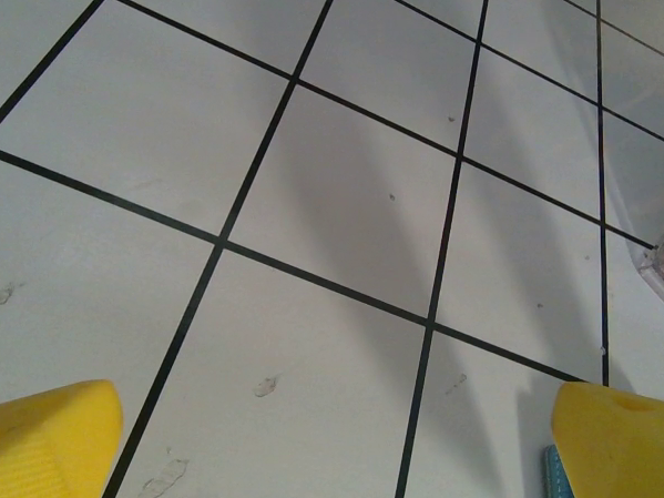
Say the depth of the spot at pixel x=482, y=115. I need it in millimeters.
~263 millimeters.
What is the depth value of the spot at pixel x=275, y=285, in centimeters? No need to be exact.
~18 centimeters.
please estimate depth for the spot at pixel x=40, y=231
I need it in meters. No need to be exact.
~0.16 meters.
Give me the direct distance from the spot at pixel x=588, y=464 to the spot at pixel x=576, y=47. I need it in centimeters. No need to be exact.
~34 centimeters.
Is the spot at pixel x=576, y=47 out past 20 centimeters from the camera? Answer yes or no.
Yes.
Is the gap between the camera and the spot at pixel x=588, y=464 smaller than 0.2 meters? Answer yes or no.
Yes.
